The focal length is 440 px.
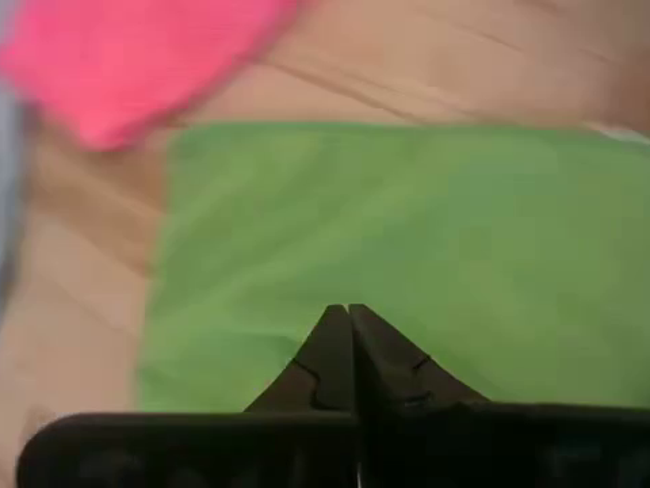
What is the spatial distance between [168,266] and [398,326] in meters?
0.153

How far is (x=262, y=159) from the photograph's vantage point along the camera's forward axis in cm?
26.2

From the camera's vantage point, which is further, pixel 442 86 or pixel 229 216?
pixel 229 216

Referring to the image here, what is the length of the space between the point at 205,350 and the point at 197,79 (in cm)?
16.9

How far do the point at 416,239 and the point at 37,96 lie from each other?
287 mm

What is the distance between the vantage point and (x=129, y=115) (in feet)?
0.916

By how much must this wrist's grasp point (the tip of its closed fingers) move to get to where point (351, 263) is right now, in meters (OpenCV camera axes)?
(0.010, -0.008, 0.138)

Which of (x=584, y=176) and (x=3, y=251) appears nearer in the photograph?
(x=584, y=176)

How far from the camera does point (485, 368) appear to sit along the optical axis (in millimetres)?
224

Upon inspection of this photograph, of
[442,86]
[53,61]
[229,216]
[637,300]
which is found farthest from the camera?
[53,61]

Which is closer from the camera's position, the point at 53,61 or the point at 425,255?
the point at 425,255

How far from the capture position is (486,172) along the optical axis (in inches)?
8.88

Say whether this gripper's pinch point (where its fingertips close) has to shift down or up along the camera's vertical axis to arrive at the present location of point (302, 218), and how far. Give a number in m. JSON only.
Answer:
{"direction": "up", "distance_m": 0.034}

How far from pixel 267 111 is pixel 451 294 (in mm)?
148

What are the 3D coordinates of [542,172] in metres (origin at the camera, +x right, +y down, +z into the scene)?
(0.104, -0.034, 0.218)

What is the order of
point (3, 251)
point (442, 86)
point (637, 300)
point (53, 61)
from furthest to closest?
point (3, 251) > point (53, 61) > point (442, 86) > point (637, 300)

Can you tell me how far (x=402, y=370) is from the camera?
7.2 centimetres

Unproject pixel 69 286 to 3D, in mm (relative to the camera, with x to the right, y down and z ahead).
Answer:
(-188, 32, 313)

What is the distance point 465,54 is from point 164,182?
0.194m

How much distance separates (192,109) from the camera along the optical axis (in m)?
0.276

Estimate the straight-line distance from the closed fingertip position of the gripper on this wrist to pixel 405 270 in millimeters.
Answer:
134

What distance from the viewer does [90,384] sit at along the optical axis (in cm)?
31.0

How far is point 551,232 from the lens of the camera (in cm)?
21.6

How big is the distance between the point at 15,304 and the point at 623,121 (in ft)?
1.355

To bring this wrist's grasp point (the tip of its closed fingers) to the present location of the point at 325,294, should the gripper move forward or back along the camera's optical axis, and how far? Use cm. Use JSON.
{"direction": "forward", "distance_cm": 13.9}

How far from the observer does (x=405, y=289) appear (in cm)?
23.8

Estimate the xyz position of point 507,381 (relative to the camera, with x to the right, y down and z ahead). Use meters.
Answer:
(0.089, 0.068, 0.221)
